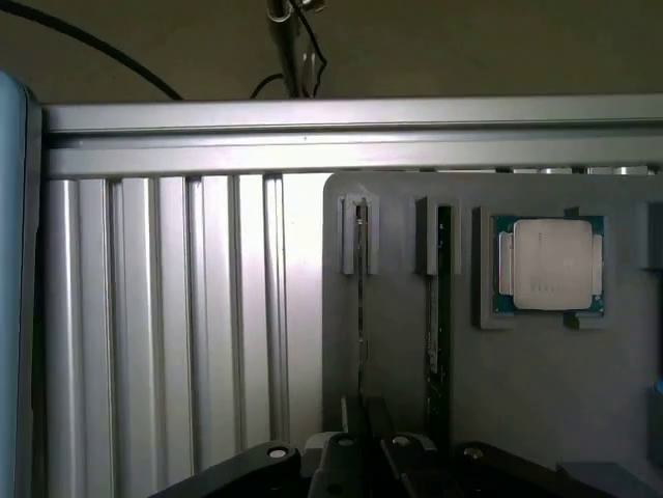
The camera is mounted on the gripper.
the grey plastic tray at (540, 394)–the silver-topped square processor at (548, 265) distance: 66 mm
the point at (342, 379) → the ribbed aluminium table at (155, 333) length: 97 mm
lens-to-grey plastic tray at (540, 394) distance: 200 mm
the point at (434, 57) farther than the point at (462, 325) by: 860 mm
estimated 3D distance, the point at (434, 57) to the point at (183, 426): 1100 mm
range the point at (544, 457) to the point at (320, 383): 117 mm
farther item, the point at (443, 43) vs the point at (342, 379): The point at (443, 43)
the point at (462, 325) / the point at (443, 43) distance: 1068 mm
